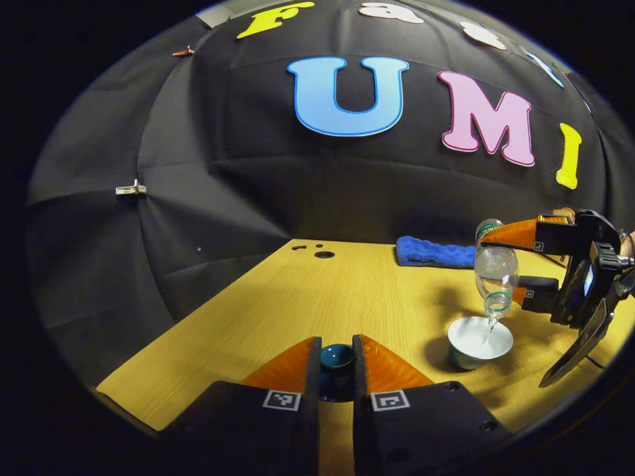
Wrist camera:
Question: The blue folded cloth at pixel (x=438, y=251) is how far from the camera in cm? Round it. Write numbers in words.
Answer: fifty centimetres

Question: Compute the depth of the spot at (x=311, y=303) in camera coordinates. Give it in cm. Round it. Write numbers in words.
Answer: thirty-three centimetres

Question: Guess how far the dark teal teacup lid at pixel (x=336, y=357) is from the lens. Give it in cm. Round it. Write numbers in words.
Answer: eleven centimetres

Question: What's the camera depth reading for the wooden table at pixel (x=306, y=298) in cm? Round it. Write numbers in words.
Answer: thirty-four centimetres

Question: What is the direct line distance between the wooden table at pixel (x=306, y=298) and the blue folded cloth at pixel (x=438, y=251) in cm? Round it. Write numbers in words.
Answer: thirty-eight centimetres

Question: Relative to the camera, is the spot at (x=446, y=182) farther off than the spot at (x=225, y=266)? (Y/N)
Answer: N

